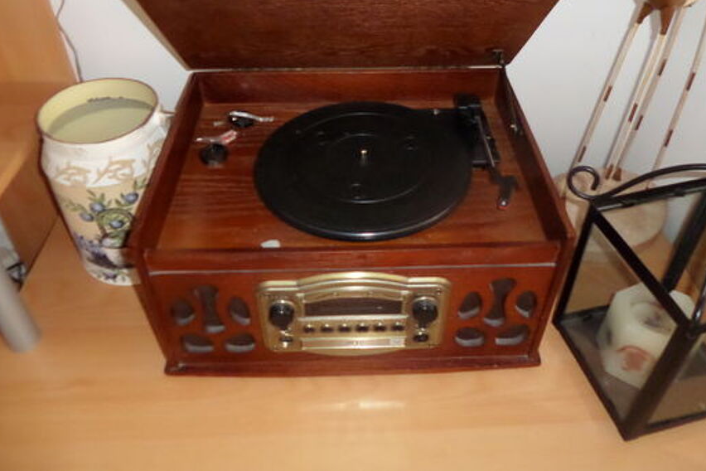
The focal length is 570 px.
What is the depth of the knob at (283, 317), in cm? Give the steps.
Edges: (281, 301), (281, 330)
Real span ≈ 3.4 cm
Span in pixels = 330 − 301 = 29 px
Depth = focal length × real span ÷ span in pixels = 570 × 3.4 ÷ 29 = 66.8 cm
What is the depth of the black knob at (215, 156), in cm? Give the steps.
Edges: (199, 154), (228, 154)
Real span ≈ 3.9 cm
Span in pixels = 228 − 199 = 29 px
Depth = focal length × real span ÷ span in pixels = 570 × 3.9 ÷ 29 = 76.7 cm
